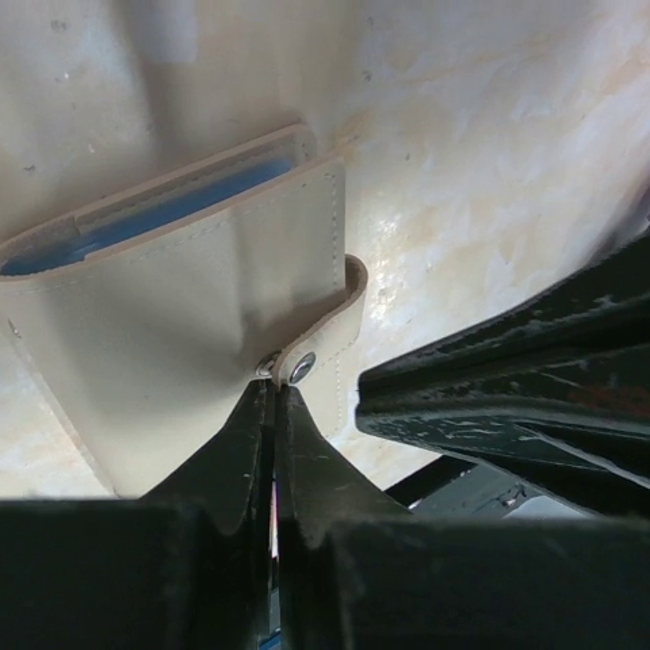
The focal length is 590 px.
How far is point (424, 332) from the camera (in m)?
0.23
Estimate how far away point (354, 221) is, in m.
0.17
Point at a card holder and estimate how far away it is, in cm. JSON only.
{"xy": [184, 283], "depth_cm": 12.1}
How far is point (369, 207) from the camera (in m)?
0.17
